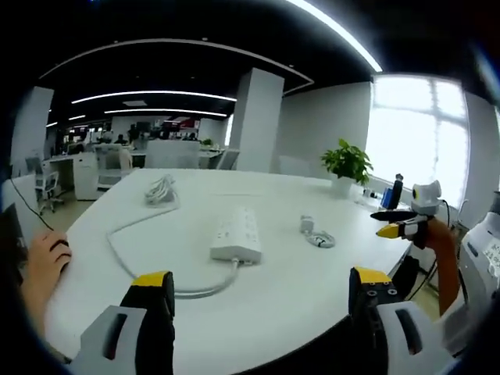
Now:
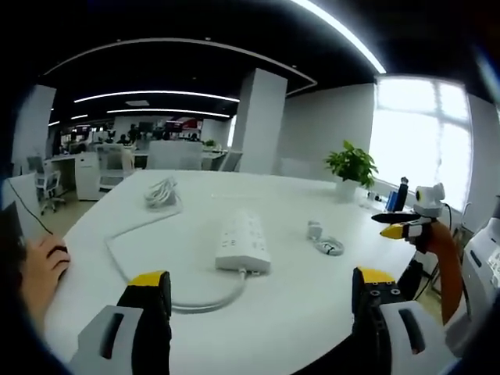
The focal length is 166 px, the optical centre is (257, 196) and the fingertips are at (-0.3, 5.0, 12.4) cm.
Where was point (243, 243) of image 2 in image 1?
[236, 235]
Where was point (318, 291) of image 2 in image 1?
[308, 280]
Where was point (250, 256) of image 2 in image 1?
[242, 247]
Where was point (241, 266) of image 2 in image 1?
[233, 256]
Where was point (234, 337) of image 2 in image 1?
[226, 321]
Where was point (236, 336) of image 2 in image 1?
[227, 320]
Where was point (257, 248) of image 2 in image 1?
[250, 239]
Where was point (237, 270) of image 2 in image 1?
[230, 260]
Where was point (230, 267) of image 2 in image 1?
[223, 257]
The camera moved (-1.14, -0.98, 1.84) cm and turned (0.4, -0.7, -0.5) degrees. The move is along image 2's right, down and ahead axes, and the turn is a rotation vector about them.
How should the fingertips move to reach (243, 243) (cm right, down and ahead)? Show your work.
Same point in image 1: (236, 235)
Lens distortion: small
Without the rotation = (236, 235) rotated by (-0.4, 0.7, 0.5) degrees = (238, 236)
Parallax in y = 236 - 243 = -7 px, too small to triangulate
Estimated depth ≈ 28.8 cm
Right of the camera ≈ -2.6 cm
Down from the camera ≈ 8.5 cm
From the fingertips = (right, down, depth) - fingertips = (-2.6, 8.5, 28.8) - (-0.3, 5.0, 12.4) = (-2.3, 3.5, 16.4) cm
Is that point where the fingertips would close? no
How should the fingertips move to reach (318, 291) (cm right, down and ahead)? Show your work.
Same point in image 1: (308, 280)
Lens distortion: too large to triangulate
Estimated depth ≈ 23.2 cm
Right of the camera ≈ 10.2 cm
Down from the camera ≈ 15.8 cm
From the fingertips = (right, down, depth) - fingertips = (10.2, 15.8, 23.2) - (-0.3, 5.0, 12.4) = (10.5, 10.8, 10.8) cm
Is that point where the fingertips would close? no
